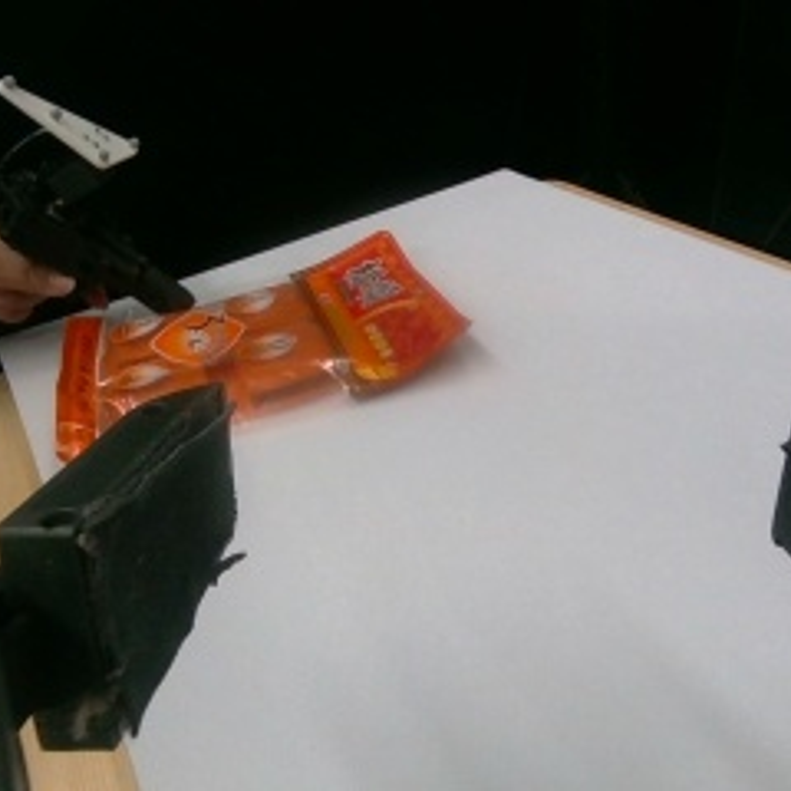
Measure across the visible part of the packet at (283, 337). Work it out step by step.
Real size: about 25.6 cm
Edge pixels: (56, 401), (441, 294)
Size in the image = sqrt((441 - 56)^2 + (401 - 294)^2) = 400 px
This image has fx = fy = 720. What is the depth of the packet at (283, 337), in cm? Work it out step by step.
Distance from the camera = focal length * real size / size in the image = 720 * 25.6 / 400 = 46.1 cm
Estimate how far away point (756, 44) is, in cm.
139.2
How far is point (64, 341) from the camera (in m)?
0.49
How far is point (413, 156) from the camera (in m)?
1.46
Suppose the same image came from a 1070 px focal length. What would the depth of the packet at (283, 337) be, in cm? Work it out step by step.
Distance from the camera = focal length * real size / size in the image = 1070 * 25.6 / 400 = 68.5 cm
